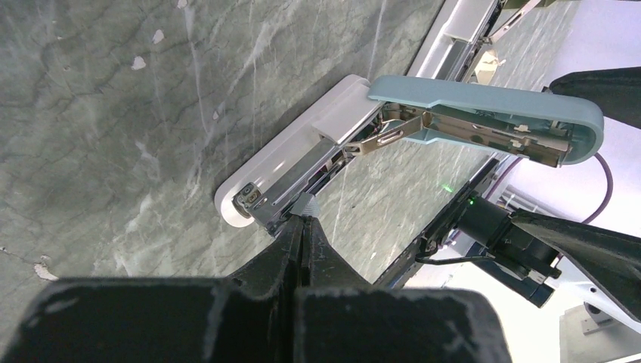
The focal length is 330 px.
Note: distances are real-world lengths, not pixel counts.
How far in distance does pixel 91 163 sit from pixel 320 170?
9.1 cm

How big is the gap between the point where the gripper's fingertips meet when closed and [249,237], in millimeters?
57

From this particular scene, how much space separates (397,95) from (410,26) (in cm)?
6.8

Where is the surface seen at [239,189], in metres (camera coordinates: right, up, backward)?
(-0.038, -0.003, -0.154)

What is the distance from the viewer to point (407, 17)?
0.625 feet

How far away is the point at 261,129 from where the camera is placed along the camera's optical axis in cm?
15.7

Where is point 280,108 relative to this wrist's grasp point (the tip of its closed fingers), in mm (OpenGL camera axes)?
(-13, 54, -9)

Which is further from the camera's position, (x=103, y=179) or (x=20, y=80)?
(x=103, y=179)

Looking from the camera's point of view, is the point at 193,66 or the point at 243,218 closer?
the point at 193,66

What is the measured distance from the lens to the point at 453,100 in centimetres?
14.8

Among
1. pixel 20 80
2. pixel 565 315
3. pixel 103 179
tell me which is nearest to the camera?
pixel 20 80

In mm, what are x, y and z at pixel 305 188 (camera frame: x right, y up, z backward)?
(-7, -2, -153)

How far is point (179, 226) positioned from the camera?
152 millimetres

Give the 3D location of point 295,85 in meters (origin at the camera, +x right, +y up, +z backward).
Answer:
(-0.012, 0.047, -0.157)

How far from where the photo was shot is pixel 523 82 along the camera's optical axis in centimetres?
43.6

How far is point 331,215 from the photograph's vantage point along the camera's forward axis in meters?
0.249

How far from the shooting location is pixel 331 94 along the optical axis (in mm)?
172

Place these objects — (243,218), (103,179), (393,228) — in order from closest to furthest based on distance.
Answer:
1. (103,179)
2. (243,218)
3. (393,228)

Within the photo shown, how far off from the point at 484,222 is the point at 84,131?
49.6 cm

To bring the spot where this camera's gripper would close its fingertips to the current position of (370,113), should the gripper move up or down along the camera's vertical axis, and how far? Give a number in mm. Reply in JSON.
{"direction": "up", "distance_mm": 52}

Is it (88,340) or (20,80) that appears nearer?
(88,340)

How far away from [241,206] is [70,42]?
0.087 meters

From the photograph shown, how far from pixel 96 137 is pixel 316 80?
10.0 centimetres

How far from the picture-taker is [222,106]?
13.6 cm

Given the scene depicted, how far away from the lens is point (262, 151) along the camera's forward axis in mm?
160

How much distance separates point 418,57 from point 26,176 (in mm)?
211

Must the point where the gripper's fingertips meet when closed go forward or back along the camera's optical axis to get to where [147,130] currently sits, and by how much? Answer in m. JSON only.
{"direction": "back", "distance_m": 0.031}
